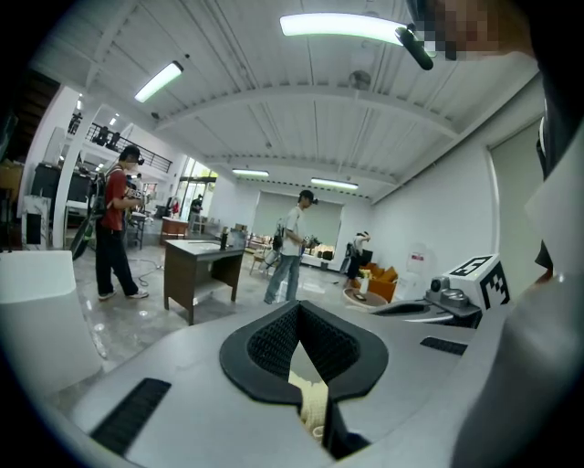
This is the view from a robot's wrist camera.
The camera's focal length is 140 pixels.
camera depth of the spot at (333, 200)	4.75 meters
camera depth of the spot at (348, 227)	4.66 meters
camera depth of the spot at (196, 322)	1.08 meters
